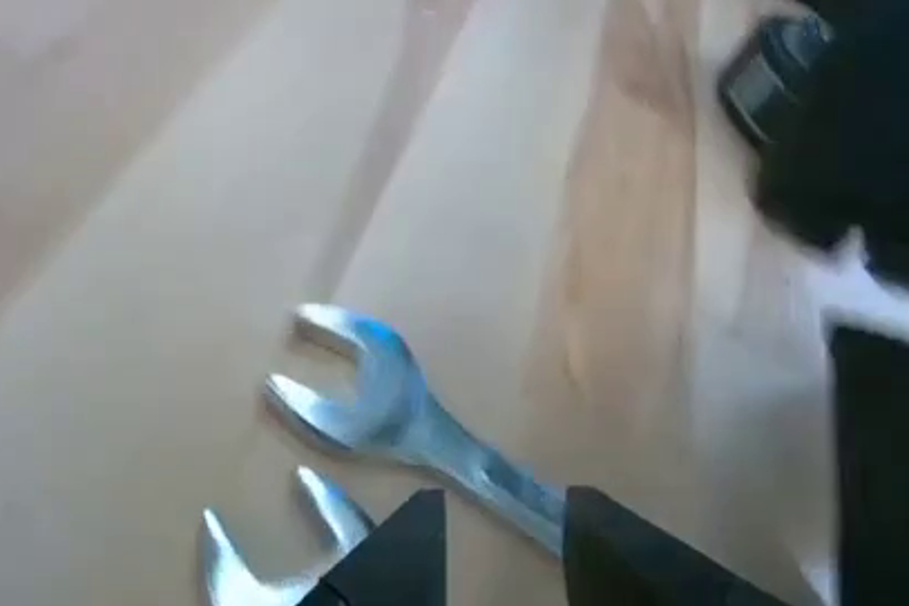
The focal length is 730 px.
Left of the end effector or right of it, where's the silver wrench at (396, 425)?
left
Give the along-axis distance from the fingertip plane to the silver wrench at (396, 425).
23 millimeters
